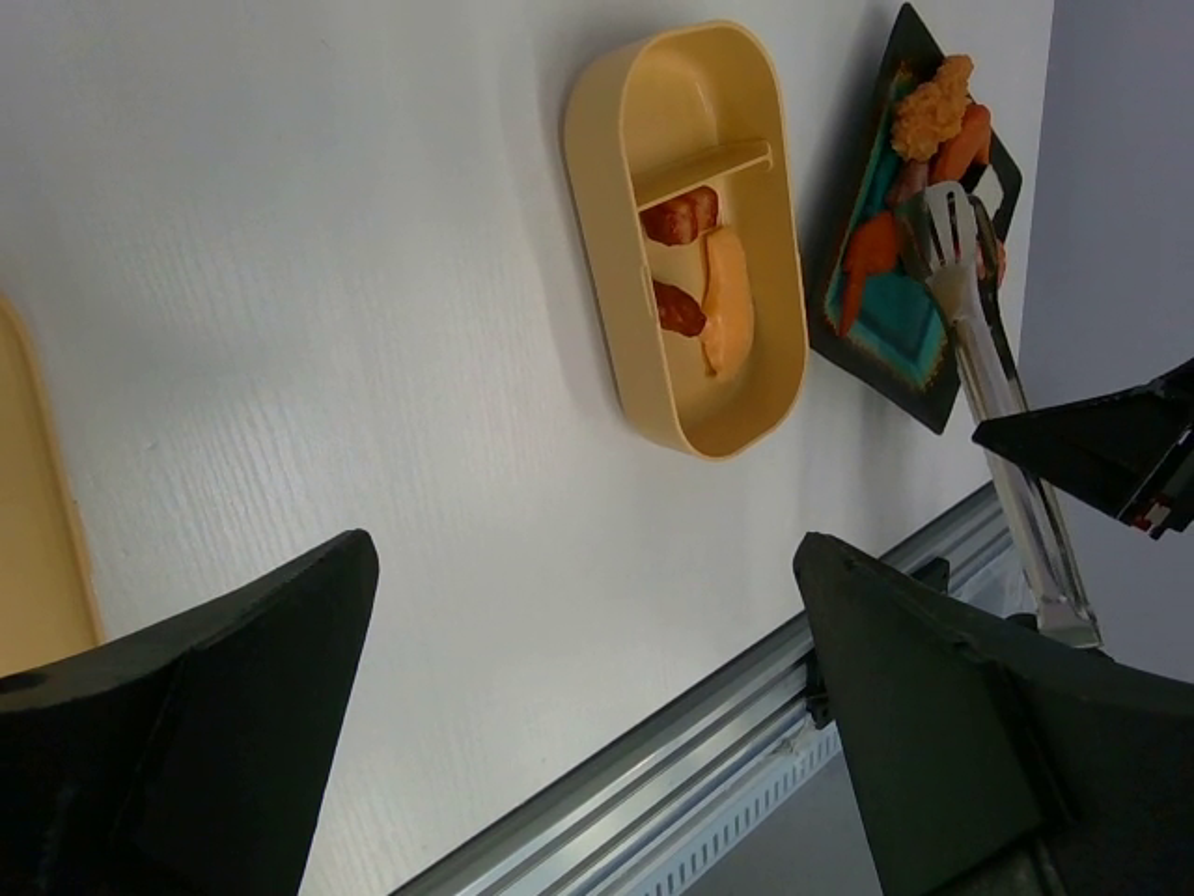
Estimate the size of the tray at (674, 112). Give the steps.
Real span ≈ 19.1 cm
Edge pixels: (658, 37), (728, 457)
Apparent span = sqrt((728 - 658)^2 + (457 - 37)^2) = 426 px
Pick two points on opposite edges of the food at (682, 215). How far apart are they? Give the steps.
Real span ≈ 2.1 cm
Edge pixels: (675, 199), (693, 242)
Apparent span = sqrt((693 - 675)^2 + (242 - 199)^2) = 47 px
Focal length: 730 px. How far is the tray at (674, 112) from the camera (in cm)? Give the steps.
Depth = focal length * real span / apparent span = 730 * 19.1 / 426 = 32.7 cm
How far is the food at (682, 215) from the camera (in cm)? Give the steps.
Depth = focal length * real span / apparent span = 730 * 2.1 / 47 = 32.6 cm
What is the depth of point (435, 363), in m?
0.292
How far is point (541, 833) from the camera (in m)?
0.389
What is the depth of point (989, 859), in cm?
8.0
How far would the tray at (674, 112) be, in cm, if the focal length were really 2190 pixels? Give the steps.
Depth = focal length * real span / apparent span = 2190 * 19.1 / 426 = 98.2 cm
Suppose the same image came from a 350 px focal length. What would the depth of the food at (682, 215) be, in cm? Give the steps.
Depth = focal length * real span / apparent span = 350 * 2.1 / 47 = 15.6 cm
